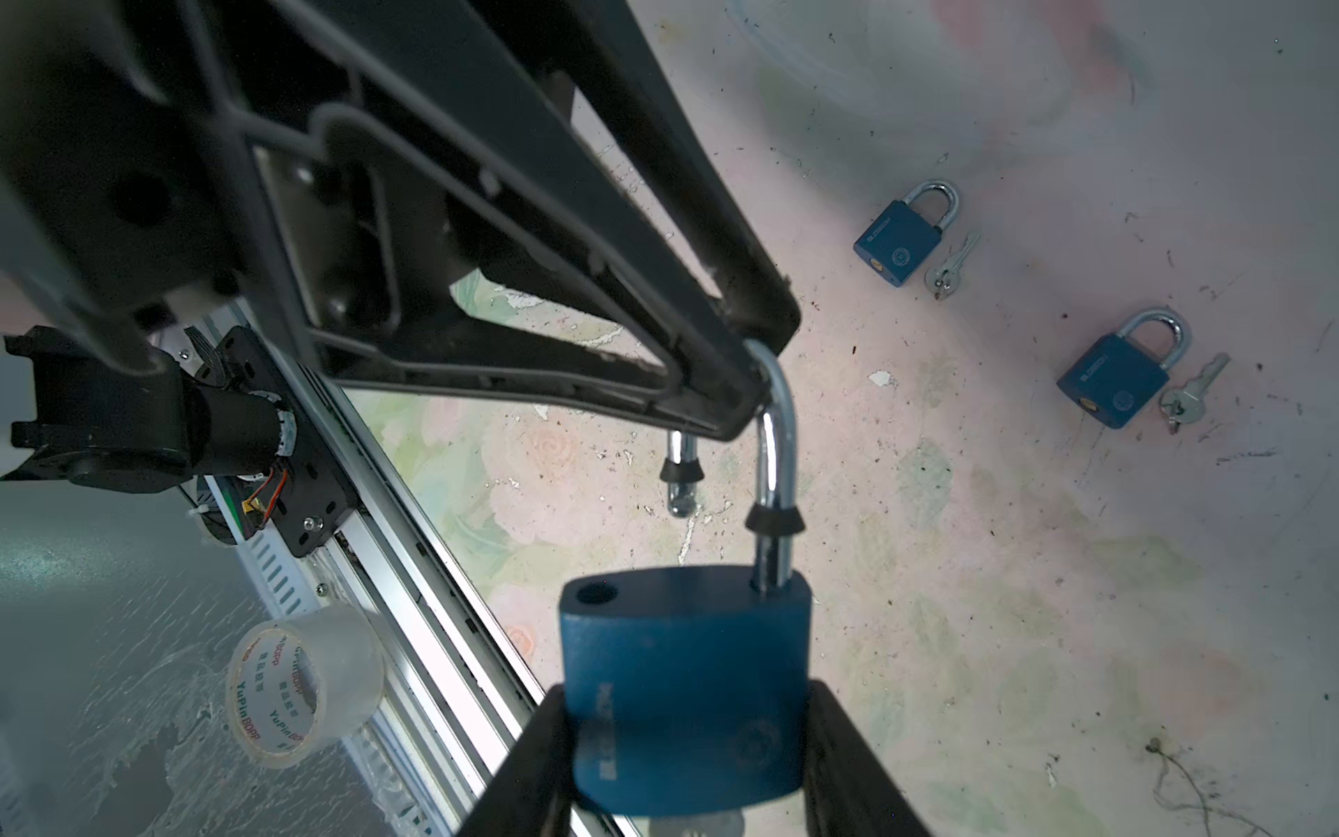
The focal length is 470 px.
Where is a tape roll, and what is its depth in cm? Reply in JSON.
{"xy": [286, 727], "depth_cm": 35.0}
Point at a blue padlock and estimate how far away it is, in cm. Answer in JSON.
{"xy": [899, 239], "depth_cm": 29.1}
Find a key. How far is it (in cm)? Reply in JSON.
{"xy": [1183, 402], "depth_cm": 26.1}
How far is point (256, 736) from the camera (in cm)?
33.5
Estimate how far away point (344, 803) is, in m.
0.364
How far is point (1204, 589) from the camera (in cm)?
25.5
